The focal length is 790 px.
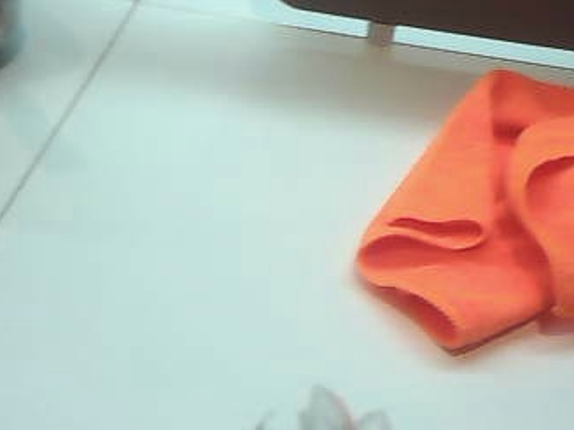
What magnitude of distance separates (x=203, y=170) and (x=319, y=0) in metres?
0.216

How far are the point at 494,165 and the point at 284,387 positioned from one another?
213mm

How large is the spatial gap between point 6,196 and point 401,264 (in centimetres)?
22.0

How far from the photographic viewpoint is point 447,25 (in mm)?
632

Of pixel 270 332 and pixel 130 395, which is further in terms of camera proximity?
pixel 270 332

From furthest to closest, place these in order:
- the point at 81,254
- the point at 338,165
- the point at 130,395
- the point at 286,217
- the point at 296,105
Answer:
the point at 296,105, the point at 338,165, the point at 286,217, the point at 81,254, the point at 130,395

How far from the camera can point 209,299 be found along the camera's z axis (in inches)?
15.97

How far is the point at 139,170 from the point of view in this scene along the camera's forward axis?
1.588 feet

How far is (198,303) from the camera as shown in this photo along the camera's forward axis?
403 mm

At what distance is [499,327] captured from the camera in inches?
15.42

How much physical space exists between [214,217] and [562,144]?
0.222 m

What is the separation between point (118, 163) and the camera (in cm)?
48.8

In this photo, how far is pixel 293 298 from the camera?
41.2 centimetres

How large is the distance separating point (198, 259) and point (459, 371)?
14.7 cm

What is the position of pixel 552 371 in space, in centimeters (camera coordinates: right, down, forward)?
(13.0, 7.7, 38.6)

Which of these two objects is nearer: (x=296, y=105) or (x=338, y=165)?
(x=338, y=165)

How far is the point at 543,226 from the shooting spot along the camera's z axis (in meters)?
0.438

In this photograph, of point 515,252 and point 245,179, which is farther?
point 245,179

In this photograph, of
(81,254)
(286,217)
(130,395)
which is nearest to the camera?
(130,395)

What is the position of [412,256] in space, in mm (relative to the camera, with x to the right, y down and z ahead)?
(67, 22, 426)

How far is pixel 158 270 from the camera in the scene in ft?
1.377

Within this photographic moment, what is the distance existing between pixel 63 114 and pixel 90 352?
8.02 inches

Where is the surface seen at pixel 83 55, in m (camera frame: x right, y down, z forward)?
(-0.147, -0.116, 0.588)
